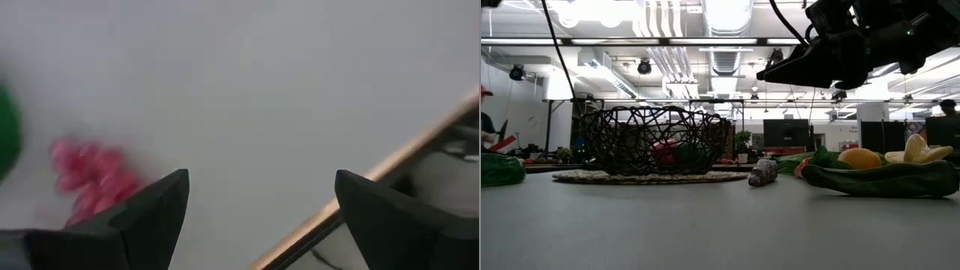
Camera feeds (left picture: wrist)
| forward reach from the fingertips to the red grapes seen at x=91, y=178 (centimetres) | 6.9 |
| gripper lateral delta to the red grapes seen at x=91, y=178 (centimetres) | 12.8 to the left |
